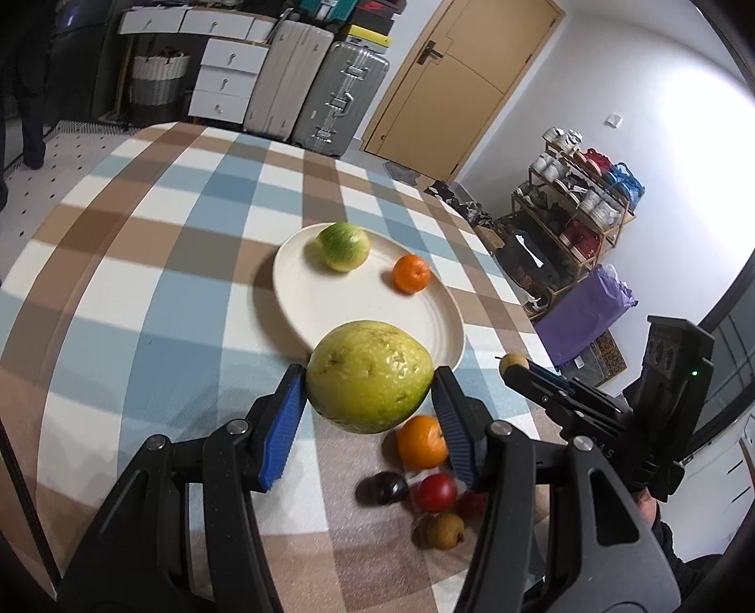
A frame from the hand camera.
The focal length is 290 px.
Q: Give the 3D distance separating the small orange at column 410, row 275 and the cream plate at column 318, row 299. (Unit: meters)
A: ~0.105 m
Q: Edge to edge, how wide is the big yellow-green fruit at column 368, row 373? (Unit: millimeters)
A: Around 47 mm, I'd say.
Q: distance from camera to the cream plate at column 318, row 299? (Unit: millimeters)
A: The depth is 258 mm.
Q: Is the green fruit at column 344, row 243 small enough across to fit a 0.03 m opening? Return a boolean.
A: false
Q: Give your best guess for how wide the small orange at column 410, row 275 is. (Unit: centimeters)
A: Approximately 4.1 cm.
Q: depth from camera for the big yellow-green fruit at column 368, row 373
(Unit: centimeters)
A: Around 9.9 cm.
